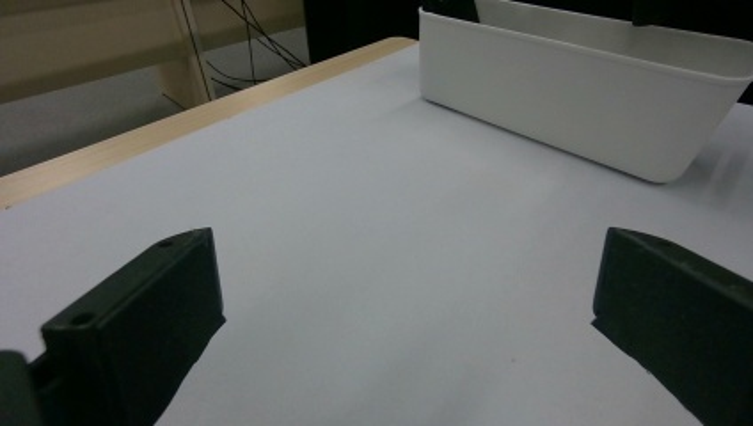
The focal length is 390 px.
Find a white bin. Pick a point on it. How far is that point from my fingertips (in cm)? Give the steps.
Where the fingertips would meet: at (409, 238), depth: about 11.4 cm
White bin: at (618, 91), depth: about 30.1 cm
Ahead = object depth - fingertip depth = 30.1 - 11.4 = 18.7 cm
Right of the fingertips: about 18.1 cm
Down from the fingertips: about -10.3 cm
Distance = sqrt(ahead^2 + right^2 + down^2) = sqrt(18.7^2 + 18.1^2 + (-10.3)^2) = 28.0 cm
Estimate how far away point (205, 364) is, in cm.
20.3
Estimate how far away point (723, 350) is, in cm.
6.5
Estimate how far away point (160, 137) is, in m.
0.42
